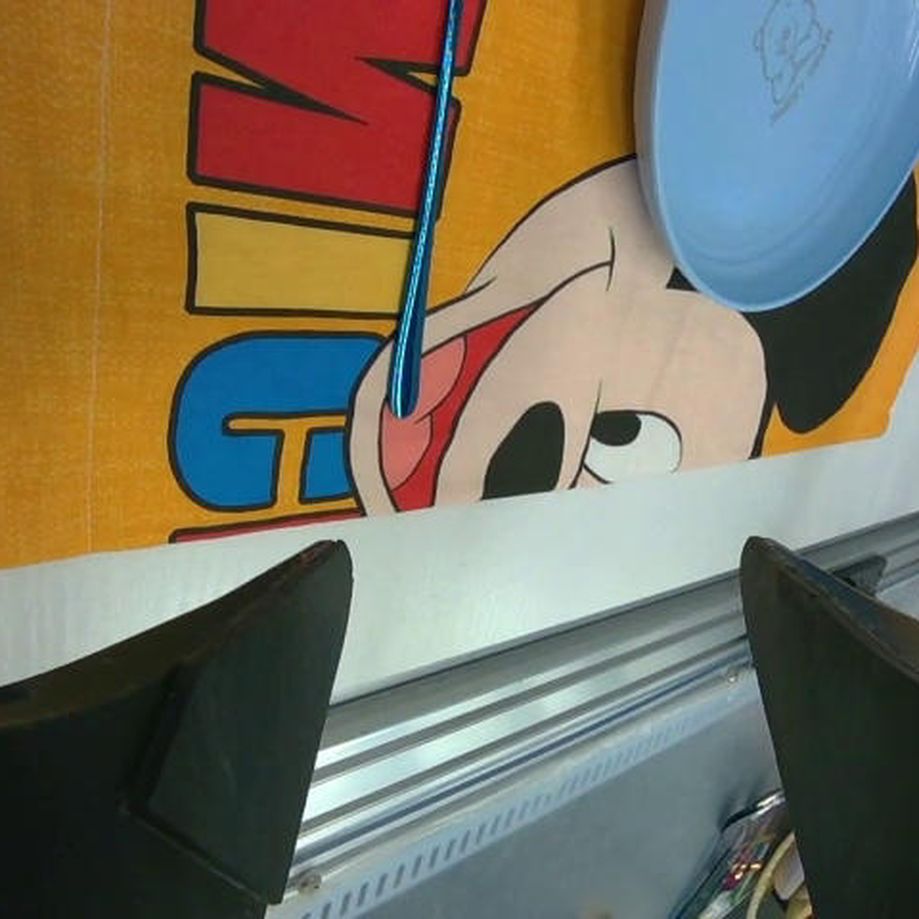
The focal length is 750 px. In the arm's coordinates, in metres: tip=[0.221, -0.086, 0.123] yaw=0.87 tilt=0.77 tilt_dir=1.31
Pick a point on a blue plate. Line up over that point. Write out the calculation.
Blue plate: at (785, 113)
Going straight down, the gripper lands at: (299, 374)
Offset right in the image ≈ 0.221 m
Offset up in the image ≈ 0.049 m
Image right, in the arm's axes = (cos(yaw), sin(yaw)) = (cos(0.87), sin(0.87)) = (0.645, 0.764)
Image up, in the arm's axes = (-sin(yaw), cos(yaw)) = (-0.764, 0.645)
Move = offset right × image right + offset up × image up = 0.221 × (0.645, 0.764) + 0.049 × (-0.764, 0.645) = (0.105, 0.200) m
Target = tip + move = (0.221, -0.086) + (0.105, 0.200) = (0.326, 0.114) m
Distance to move = √(0.105² + 0.200²) = 0.226 m
Lined up before moving (within 0.02 m)? 0.226 ≥ 0.02, so no
